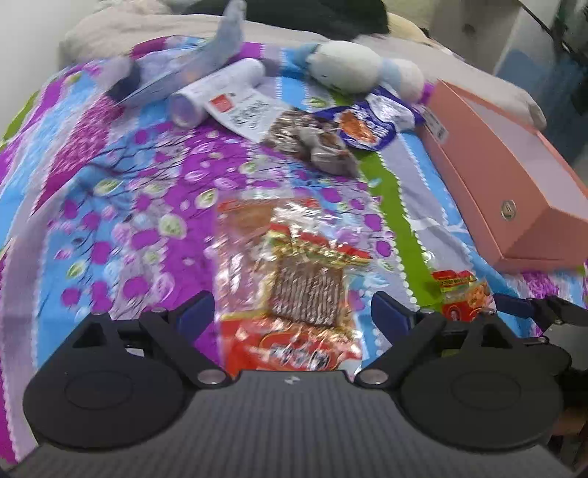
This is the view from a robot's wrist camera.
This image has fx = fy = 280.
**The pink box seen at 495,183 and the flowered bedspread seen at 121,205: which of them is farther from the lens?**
the pink box

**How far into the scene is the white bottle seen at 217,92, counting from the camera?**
about 34.1 centimeters

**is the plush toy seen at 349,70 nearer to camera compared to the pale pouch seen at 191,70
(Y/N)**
N

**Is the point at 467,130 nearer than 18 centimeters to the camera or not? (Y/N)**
N

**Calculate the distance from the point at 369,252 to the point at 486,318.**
about 17.3 centimeters

